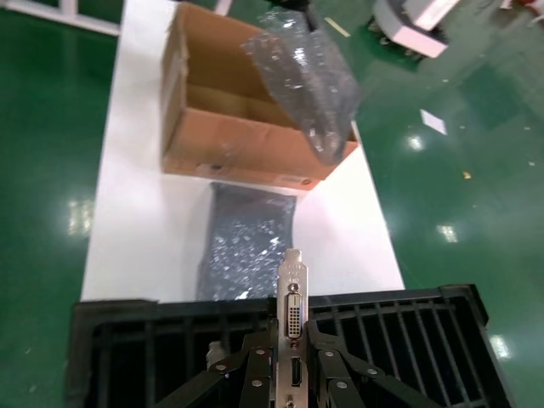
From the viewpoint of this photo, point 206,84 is 28.0 inches away.
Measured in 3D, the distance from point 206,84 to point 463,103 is 132.3 inches.
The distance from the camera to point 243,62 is 26.8 inches.
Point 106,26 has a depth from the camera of 62.3 inches.
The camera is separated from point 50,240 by 41.7 inches.
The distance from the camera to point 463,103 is 129.1 inches.
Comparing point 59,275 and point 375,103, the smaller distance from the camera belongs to point 59,275.
